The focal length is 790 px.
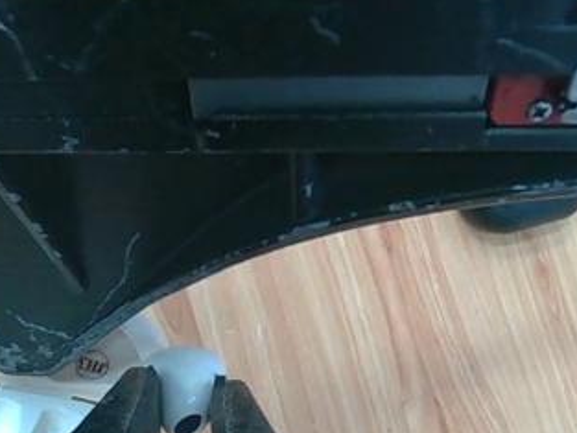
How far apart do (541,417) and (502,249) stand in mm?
76

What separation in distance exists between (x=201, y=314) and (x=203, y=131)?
214 mm

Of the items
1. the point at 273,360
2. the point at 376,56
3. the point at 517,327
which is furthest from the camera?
the point at 517,327

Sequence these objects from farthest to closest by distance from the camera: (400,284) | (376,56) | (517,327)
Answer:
(517,327), (400,284), (376,56)

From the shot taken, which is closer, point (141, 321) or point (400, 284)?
point (141, 321)

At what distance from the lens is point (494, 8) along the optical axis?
0.066 meters

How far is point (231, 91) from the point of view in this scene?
0.079m

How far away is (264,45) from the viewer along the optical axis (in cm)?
7.0

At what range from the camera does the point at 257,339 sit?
0.298 m

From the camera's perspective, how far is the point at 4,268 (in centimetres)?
12.7

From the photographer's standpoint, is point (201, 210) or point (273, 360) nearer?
point (201, 210)

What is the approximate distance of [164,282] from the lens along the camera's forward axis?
12.4 centimetres

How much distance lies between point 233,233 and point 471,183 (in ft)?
0.115

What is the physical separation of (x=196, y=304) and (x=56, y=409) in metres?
0.137

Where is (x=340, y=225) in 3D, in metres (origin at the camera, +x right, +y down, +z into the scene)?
(0.006, 0.001, 0.102)

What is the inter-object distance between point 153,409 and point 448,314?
0.228 m

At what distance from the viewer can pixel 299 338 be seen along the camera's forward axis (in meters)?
0.306

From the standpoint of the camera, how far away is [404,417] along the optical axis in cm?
31.8

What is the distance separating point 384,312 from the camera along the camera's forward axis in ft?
1.071

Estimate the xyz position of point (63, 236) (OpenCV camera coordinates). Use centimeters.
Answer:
(-3.4, 0.3, 11.8)

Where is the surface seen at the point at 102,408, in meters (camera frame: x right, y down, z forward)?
(-0.029, 0.030, 0.119)

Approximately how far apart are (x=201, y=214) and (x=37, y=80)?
46 mm
